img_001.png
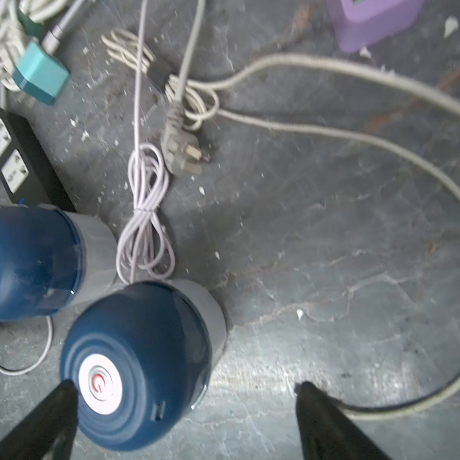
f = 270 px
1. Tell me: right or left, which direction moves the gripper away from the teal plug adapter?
Right.
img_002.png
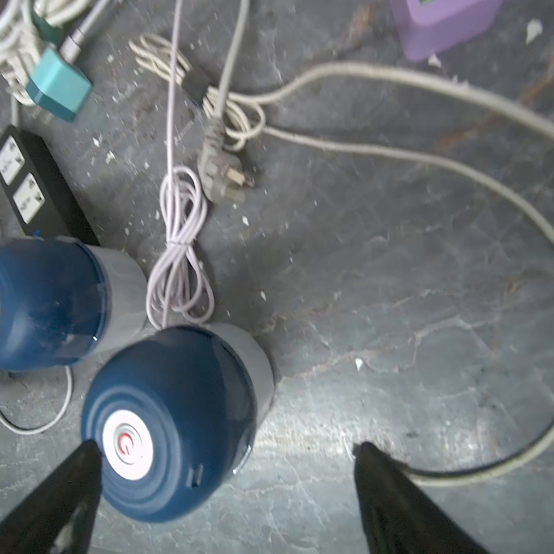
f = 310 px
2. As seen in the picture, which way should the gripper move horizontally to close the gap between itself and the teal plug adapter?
Left.
